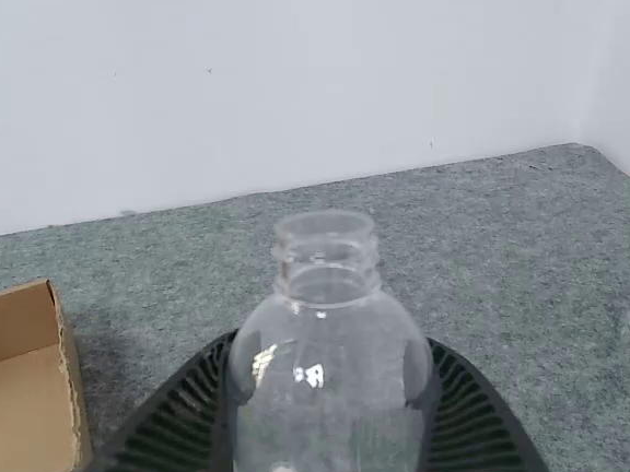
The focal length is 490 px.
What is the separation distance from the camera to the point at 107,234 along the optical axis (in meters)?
0.479

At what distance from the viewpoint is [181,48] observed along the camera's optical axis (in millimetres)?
438

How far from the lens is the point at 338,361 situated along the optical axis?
0.324ft

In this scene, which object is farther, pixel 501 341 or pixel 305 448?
pixel 501 341

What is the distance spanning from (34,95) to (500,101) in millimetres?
467

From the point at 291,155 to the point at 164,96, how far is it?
13.5cm

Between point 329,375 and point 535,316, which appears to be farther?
point 535,316

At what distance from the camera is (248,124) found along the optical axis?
0.492 metres

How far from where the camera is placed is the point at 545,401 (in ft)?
1.009

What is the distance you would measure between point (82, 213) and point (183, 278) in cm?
15.3

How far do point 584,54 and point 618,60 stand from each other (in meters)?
0.036

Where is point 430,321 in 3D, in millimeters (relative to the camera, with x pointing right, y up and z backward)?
(87, -65, -368)

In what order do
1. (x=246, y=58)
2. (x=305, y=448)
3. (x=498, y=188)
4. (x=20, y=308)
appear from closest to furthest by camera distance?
(x=305, y=448) < (x=20, y=308) < (x=246, y=58) < (x=498, y=188)

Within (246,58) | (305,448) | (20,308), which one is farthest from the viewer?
(246,58)

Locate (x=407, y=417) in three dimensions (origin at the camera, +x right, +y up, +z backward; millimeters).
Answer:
(19, -37, -98)

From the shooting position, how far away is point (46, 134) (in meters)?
0.449

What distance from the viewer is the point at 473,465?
8.3cm

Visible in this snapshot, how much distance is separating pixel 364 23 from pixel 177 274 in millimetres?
289

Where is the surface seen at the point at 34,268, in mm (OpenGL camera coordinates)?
(-244, -28, -442)

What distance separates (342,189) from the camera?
535 mm

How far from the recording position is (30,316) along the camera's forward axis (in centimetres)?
33.8

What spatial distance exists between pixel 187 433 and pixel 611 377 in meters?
0.325

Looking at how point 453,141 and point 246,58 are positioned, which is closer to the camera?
point 246,58
